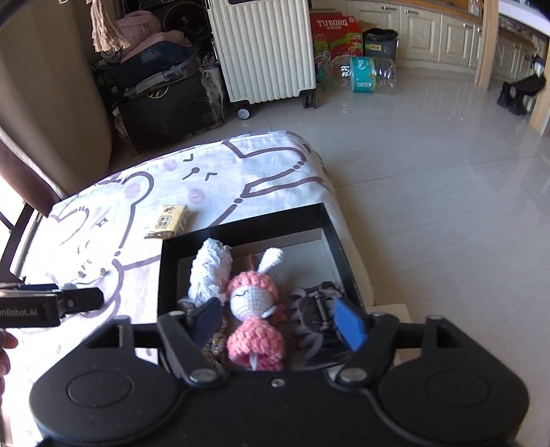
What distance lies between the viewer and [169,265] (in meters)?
0.284

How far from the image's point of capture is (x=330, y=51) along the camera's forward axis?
38.33 inches

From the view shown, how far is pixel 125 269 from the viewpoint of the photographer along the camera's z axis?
1.151ft

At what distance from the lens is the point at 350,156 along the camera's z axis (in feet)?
2.334

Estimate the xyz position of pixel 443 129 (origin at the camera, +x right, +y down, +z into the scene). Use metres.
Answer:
(0.628, -0.419, 0.770)

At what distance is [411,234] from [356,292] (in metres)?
0.391

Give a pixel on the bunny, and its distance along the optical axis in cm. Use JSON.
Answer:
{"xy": [252, 309], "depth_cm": 24.3}

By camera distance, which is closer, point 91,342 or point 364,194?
point 91,342

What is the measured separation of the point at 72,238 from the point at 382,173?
79.2 centimetres

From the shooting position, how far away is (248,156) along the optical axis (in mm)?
474

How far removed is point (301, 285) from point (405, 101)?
3.470 feet

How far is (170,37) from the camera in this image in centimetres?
69.1

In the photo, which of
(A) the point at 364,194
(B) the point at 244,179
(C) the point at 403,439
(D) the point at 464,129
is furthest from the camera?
(D) the point at 464,129

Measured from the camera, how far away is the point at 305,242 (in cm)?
33.7

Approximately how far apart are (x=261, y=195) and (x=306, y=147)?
17.5 cm

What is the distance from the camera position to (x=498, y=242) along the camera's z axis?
18.65 inches

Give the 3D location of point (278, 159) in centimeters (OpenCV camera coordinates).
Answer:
(-0.4, -14.7, 45.8)

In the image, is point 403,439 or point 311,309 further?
point 311,309
